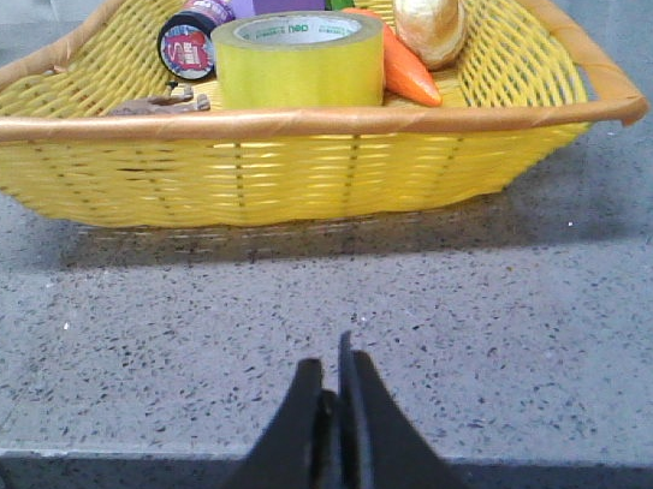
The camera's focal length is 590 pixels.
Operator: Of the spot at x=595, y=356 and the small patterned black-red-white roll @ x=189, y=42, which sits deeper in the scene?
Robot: Looking at the spot at x=595, y=356 and the small patterned black-red-white roll @ x=189, y=42, the one further back is the small patterned black-red-white roll @ x=189, y=42.
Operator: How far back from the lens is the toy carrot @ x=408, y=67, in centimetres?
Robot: Relative to the camera, the toy carrot @ x=408, y=67 sits at a depth of 39.3 centimetres.
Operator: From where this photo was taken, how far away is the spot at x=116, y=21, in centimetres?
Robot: Seen from the camera, the spot at x=116, y=21 lies at a depth of 43.7 centimetres.
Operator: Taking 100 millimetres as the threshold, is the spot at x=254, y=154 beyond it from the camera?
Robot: yes
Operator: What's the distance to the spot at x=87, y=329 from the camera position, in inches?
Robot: Along the camera's viewing axis, the spot at x=87, y=329 is 9.1 inches out.
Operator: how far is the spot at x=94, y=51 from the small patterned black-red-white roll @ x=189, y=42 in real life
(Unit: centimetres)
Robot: As the crow flies, the small patterned black-red-white roll @ x=189, y=42 to the spot at x=94, y=51 is 7.2 centimetres.
